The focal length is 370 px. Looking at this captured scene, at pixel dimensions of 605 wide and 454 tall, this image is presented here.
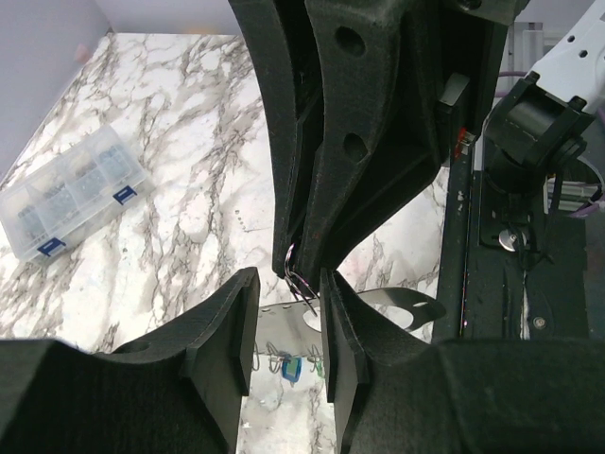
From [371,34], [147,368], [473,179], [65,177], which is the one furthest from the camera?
[65,177]

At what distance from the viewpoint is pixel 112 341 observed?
45.8 centimetres

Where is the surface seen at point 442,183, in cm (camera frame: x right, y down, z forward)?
(18.2, -6.3, 49.1)

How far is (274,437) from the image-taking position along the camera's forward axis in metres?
0.38

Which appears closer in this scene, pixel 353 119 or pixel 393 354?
pixel 393 354

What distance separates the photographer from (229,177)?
0.55 m

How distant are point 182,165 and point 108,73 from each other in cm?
31.3

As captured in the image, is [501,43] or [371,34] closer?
[371,34]

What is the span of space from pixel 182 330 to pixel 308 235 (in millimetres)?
67

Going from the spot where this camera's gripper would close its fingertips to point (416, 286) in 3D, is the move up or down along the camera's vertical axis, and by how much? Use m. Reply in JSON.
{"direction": "down", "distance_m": 0.045}

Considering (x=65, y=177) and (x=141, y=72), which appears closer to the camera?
(x=65, y=177)

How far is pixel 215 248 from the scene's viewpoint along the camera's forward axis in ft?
1.63

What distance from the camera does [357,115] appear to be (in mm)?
99

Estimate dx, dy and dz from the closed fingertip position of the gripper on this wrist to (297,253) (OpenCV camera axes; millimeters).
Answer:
(3, -10, 5)

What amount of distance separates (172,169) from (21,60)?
352mm

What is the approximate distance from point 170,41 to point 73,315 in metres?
0.55

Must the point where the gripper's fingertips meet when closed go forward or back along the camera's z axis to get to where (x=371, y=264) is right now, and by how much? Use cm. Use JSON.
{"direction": "forward", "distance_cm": 30.5}

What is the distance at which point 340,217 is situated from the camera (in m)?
0.14

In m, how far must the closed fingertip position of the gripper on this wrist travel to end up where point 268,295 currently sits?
0.31

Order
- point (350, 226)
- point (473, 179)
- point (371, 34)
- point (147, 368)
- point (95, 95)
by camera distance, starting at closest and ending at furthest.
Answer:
point (147, 368) < point (371, 34) < point (350, 226) < point (473, 179) < point (95, 95)

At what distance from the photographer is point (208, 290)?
1.541ft

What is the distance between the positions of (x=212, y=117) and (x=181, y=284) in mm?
287

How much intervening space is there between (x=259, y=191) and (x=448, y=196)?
0.841 ft

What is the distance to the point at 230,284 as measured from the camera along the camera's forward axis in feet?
0.41

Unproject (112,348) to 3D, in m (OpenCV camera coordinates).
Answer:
(-0.239, 0.144, 0.454)

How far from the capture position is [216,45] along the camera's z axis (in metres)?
0.70

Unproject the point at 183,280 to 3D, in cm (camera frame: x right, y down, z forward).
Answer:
(-15.8, 6.3, 48.1)
